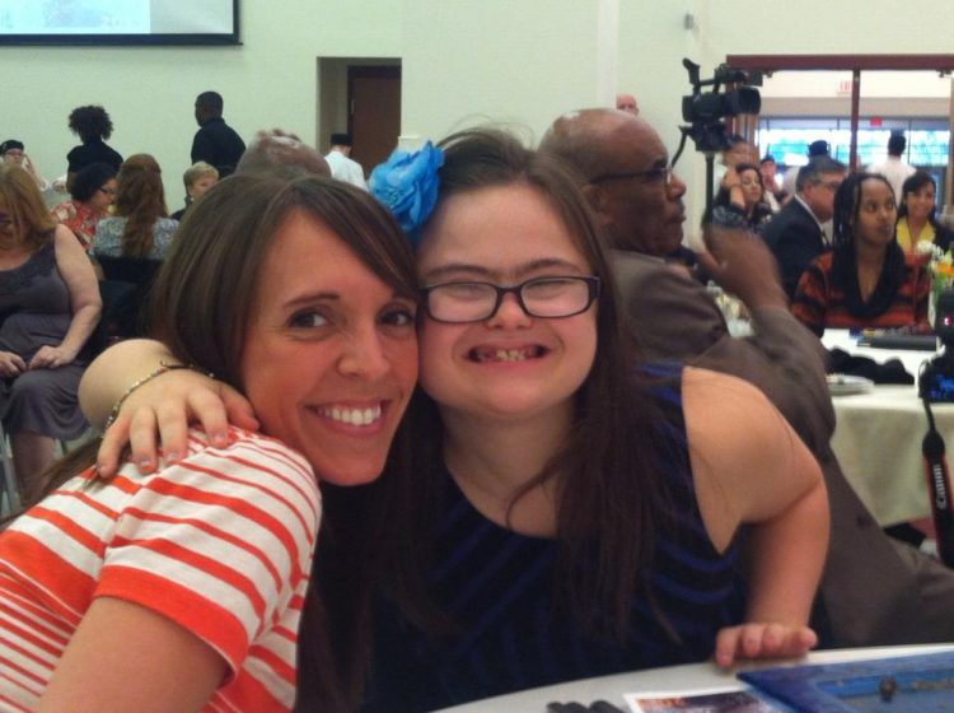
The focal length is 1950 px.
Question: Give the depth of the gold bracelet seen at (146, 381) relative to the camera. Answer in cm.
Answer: 136.4

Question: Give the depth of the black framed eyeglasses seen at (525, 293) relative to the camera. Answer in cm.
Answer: 147.2

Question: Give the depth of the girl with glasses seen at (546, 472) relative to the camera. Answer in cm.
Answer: 152.2

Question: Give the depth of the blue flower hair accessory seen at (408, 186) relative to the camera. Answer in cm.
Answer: 148.6

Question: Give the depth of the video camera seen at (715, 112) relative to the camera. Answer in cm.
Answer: 425.1

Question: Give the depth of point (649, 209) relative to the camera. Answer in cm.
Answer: 254.8

